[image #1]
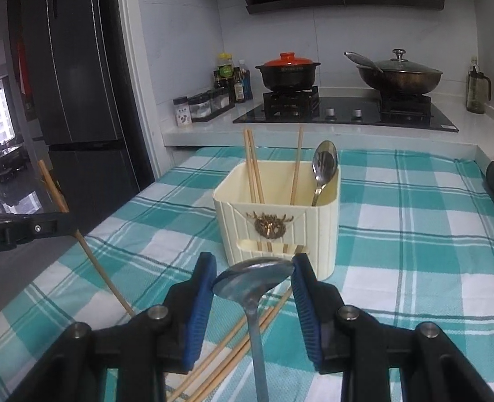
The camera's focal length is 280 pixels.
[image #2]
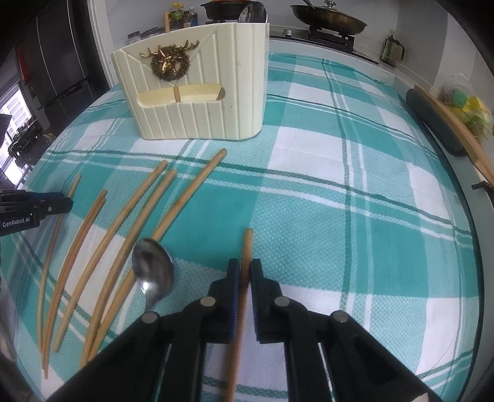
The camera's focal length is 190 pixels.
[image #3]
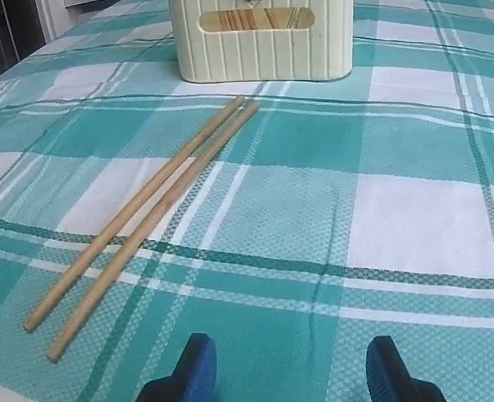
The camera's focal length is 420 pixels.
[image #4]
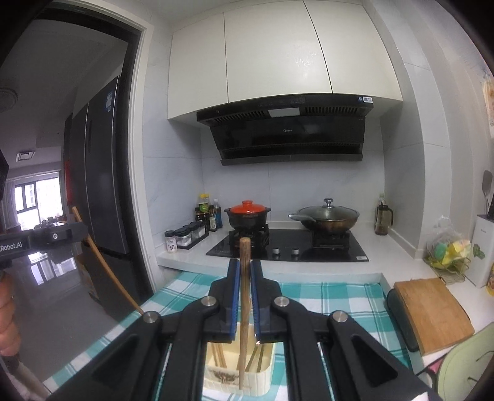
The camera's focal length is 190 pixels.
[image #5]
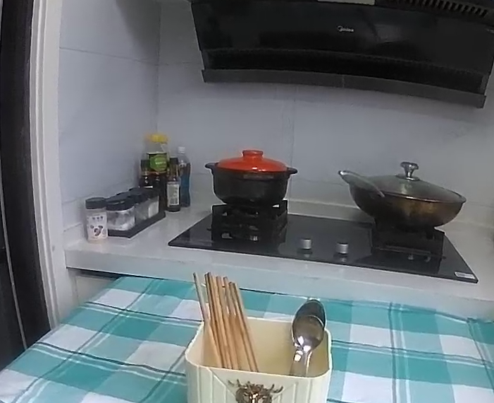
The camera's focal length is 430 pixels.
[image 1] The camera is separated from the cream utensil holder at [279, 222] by 0.324 m.
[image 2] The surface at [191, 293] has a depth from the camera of 0.116 m.
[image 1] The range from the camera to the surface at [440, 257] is 0.341 m.
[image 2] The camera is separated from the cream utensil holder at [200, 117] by 0.170 m.
